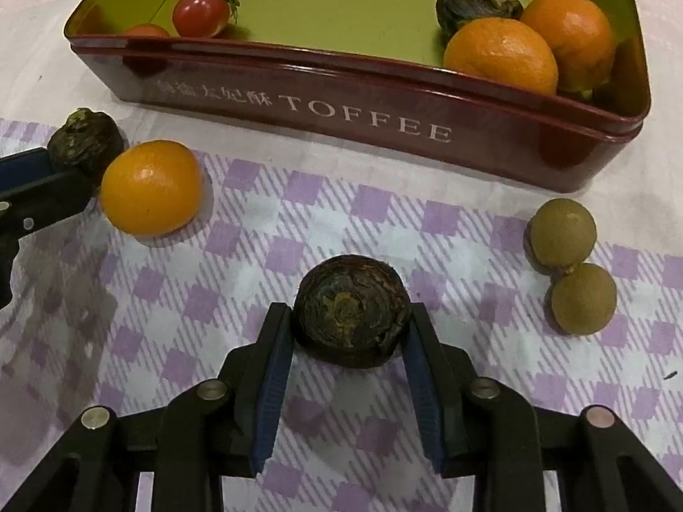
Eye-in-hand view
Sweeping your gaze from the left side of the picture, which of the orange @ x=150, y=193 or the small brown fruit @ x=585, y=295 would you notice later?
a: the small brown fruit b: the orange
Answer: a
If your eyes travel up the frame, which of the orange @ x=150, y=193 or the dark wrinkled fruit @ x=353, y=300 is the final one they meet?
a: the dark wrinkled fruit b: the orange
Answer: b
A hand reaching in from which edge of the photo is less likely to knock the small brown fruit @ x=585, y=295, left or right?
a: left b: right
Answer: a
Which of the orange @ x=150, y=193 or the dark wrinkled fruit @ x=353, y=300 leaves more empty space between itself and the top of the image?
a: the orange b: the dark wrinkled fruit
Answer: b
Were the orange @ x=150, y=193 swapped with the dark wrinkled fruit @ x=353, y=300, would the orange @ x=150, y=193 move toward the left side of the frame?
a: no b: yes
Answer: a
